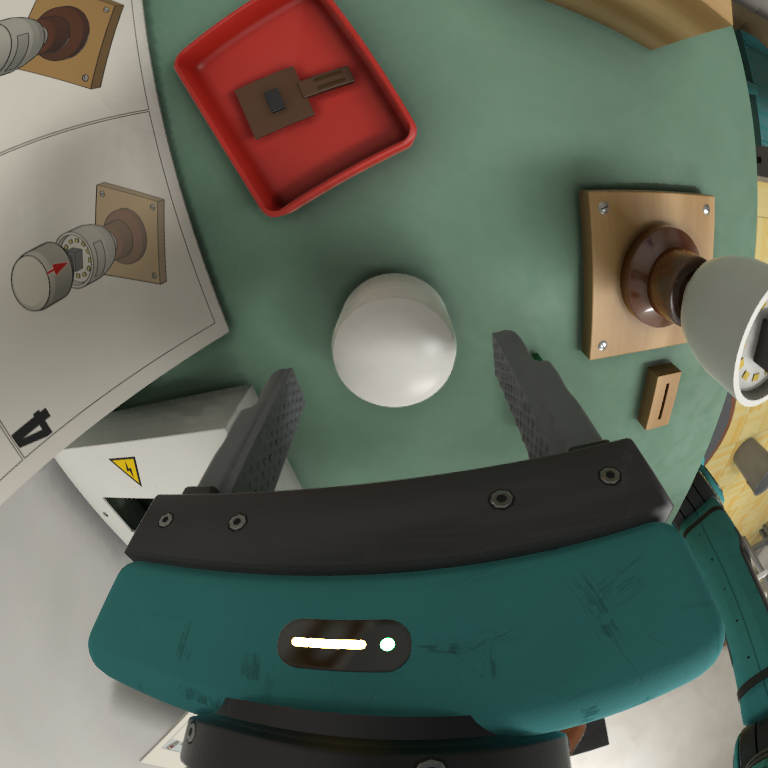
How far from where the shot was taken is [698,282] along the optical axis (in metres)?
0.108

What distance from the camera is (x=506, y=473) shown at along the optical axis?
2.42 inches

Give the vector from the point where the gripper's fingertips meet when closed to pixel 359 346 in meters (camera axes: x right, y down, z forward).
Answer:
(-0.015, -0.010, 0.004)

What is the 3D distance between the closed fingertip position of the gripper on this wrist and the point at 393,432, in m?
0.097

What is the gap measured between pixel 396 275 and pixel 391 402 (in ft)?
0.209

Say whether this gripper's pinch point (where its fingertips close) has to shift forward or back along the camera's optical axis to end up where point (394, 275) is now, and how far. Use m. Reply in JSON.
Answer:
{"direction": "forward", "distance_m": 0.023}

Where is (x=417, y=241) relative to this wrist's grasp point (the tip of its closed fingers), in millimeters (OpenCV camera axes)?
(13, -68, 23)

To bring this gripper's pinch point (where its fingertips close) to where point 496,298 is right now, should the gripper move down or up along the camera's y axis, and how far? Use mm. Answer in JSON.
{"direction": "up", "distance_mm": 42}

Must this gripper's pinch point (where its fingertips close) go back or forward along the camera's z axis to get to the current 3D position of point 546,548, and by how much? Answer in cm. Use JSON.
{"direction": "back", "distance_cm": 10.5}

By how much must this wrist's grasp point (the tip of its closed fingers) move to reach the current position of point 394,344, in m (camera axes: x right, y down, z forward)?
(0.000, -0.011, 0.002)

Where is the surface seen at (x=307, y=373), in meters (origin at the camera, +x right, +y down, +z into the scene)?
(-0.048, -0.007, 0.219)

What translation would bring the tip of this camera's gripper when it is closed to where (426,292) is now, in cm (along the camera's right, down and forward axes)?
(1.6, -3.7, 1.1)

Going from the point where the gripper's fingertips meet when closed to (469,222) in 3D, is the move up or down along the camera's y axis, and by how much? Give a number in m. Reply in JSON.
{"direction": "up", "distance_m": 0.077}

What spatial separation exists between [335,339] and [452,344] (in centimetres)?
5.3

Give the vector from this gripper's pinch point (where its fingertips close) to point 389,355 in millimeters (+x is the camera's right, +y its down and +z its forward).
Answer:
(-2, -6, 5)

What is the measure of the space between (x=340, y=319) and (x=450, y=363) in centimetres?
5.4

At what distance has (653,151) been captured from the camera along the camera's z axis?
133mm

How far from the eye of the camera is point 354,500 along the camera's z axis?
0.064 meters

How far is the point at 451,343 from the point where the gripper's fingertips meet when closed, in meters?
0.029

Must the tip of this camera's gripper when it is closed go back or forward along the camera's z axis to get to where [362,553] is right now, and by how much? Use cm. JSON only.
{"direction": "back", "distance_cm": 9.9}
